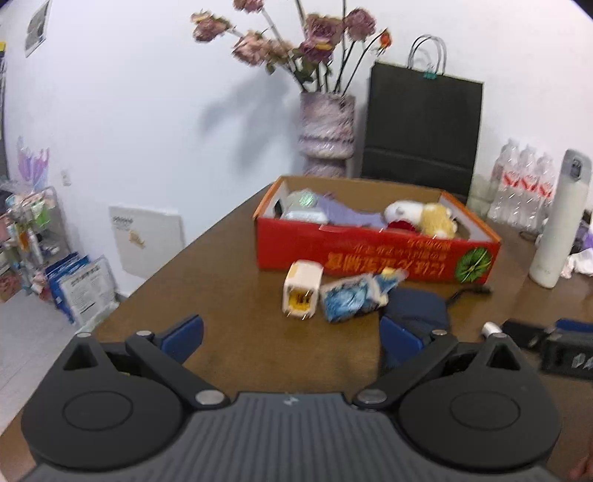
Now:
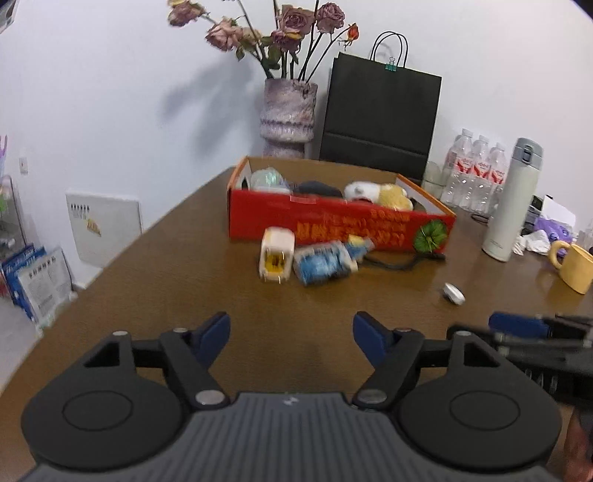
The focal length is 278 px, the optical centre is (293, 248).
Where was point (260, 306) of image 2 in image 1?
[280, 347]
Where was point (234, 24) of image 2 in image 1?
[260, 38]
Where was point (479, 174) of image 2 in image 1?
[527, 187]
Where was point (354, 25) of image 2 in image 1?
[385, 31]
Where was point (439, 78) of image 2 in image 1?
[480, 85]
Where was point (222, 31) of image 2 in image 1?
[248, 45]
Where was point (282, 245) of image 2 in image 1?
[307, 281]
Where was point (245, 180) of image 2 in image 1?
[279, 202]
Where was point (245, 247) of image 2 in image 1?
[275, 277]
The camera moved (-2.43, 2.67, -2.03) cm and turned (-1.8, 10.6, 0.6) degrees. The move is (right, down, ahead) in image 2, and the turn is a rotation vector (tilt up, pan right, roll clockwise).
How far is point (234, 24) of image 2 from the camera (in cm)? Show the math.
Same point in image 1: (260, 38)
Lens distortion: too large to triangulate
Estimated depth ≈ 39.4 cm
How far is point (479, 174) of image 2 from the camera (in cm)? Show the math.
Same point in image 1: (527, 187)
Lens distortion: too large to triangulate
Estimated depth ≈ 61.6 cm
